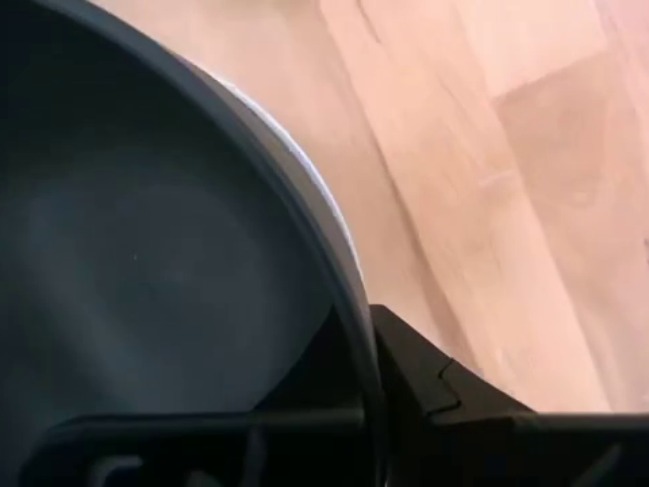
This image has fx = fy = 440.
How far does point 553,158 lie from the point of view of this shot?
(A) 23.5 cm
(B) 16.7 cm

(B)

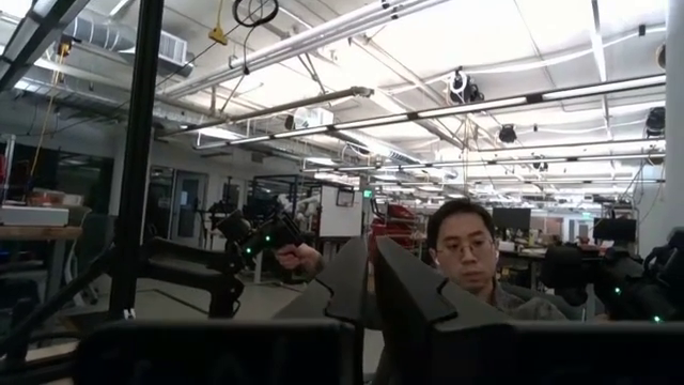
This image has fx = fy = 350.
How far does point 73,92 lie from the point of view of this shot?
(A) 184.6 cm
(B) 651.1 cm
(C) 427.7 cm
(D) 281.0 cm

(C)

